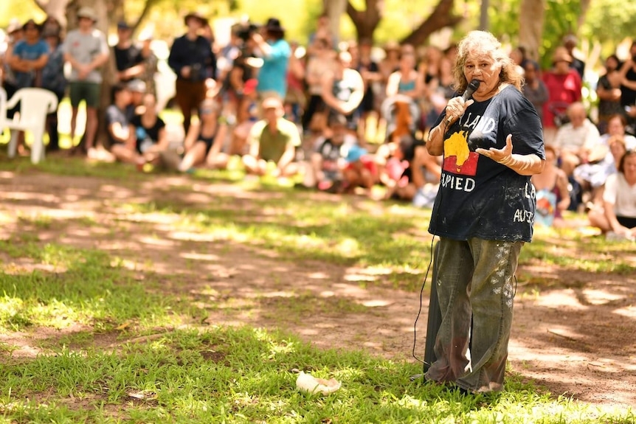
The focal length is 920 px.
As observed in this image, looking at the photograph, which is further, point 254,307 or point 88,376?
point 254,307

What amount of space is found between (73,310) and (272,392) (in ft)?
6.48

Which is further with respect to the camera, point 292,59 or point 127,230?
point 292,59

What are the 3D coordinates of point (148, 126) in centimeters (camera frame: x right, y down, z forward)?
(-260, -132, 1417)

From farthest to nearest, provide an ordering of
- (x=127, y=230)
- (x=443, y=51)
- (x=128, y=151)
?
1. (x=443, y=51)
2. (x=128, y=151)
3. (x=127, y=230)

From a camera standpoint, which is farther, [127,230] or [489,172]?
[127,230]

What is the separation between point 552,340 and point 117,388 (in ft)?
9.78

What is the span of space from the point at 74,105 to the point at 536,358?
1052cm

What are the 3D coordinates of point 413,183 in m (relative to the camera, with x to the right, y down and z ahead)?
(1.25, -0.38, 12.09)

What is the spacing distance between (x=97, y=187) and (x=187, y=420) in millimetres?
7669

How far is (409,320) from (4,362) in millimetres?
2804

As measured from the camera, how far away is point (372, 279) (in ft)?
25.9

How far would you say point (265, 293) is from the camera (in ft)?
23.8

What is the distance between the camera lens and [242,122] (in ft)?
47.8

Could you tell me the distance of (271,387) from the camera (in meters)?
5.00

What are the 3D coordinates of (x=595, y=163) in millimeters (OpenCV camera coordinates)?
(3521, -617, 11680)

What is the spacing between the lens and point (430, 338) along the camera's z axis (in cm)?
520

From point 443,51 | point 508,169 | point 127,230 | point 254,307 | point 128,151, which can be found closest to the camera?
point 508,169

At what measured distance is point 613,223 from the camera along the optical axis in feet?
32.5

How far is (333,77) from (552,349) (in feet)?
28.7

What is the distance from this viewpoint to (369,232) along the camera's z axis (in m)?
9.74

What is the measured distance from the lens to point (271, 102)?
13.4 meters

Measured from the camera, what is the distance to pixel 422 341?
20.2 ft
